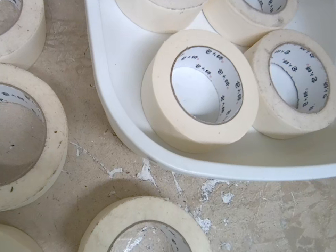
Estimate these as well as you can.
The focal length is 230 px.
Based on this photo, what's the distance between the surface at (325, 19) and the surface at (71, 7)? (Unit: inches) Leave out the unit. 12.3
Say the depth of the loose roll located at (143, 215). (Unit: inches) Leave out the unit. 7.4
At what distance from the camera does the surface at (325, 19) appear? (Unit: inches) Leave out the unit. 13.8
